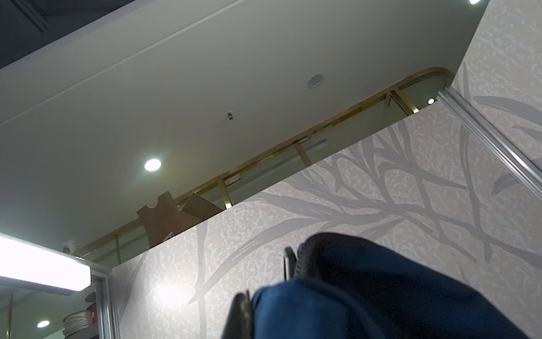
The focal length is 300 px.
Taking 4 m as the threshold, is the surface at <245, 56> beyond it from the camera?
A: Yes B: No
B
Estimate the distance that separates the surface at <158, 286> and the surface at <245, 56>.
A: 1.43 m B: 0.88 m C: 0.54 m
A
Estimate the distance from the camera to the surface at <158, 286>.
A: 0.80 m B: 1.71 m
A
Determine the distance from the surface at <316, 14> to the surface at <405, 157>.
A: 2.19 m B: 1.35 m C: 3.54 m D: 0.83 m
B
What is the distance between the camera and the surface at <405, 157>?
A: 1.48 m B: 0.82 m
B
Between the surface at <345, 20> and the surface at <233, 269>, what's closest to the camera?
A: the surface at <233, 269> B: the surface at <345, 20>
A
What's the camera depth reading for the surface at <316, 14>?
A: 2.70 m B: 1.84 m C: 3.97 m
B
